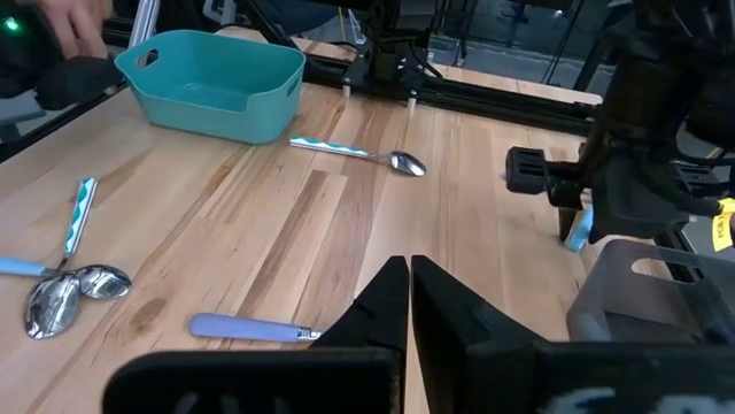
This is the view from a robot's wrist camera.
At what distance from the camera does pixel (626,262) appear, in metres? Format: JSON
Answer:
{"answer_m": 0.306}
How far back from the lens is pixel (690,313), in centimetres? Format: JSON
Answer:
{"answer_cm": 32.7}
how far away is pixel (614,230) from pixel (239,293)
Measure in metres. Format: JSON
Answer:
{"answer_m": 0.322}
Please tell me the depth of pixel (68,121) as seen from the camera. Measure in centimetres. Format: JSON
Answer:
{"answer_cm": 47.0}
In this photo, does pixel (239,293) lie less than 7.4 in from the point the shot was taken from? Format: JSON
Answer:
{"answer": false}
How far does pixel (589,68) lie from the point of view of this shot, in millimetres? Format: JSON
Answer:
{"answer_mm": 2366}
